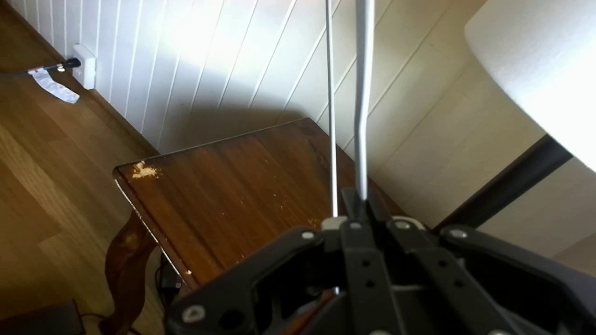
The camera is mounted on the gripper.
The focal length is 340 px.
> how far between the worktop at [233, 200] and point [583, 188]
51.1 cm.
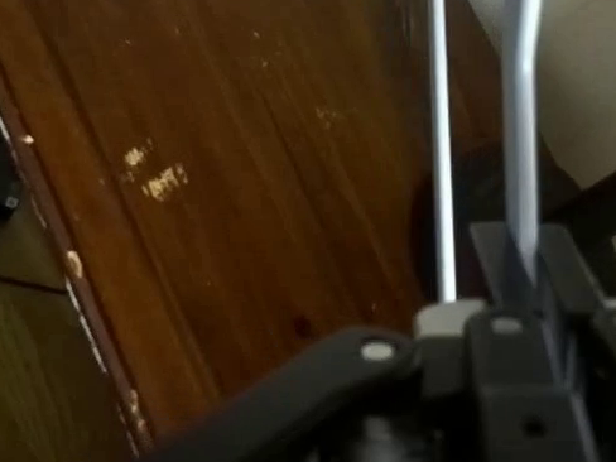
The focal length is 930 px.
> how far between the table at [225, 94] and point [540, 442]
46.4 cm.
